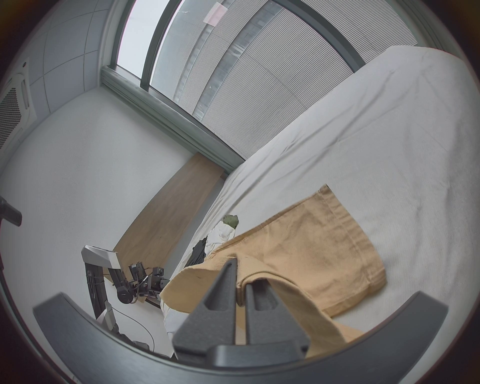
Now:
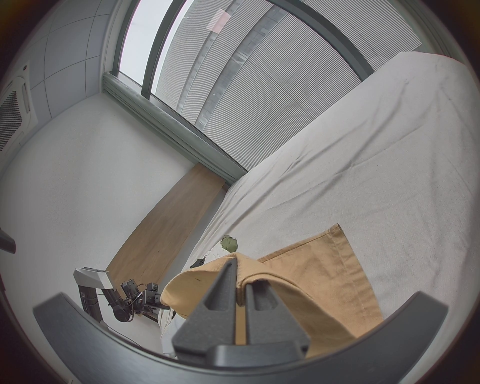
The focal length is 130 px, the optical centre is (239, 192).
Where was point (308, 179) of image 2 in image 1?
[301, 156]
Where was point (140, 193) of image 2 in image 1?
[141, 182]
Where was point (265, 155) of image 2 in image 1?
[262, 144]
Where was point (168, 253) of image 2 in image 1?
[169, 238]
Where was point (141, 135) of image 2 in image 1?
[141, 127]
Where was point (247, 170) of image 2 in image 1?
[244, 159]
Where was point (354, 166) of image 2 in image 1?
[339, 141]
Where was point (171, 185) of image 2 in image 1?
[172, 174]
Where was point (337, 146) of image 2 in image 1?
[327, 128]
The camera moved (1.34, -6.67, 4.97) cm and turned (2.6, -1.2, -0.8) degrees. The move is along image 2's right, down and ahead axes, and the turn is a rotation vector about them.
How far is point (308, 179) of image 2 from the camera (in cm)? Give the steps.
In image 1: (301, 156)
Lens distortion: too large to triangulate
Estimated depth ≈ 39.9 cm
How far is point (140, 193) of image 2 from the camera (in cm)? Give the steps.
In image 1: (141, 182)
Lens distortion: too large to triangulate
Estimated depth ≈ 101.4 cm
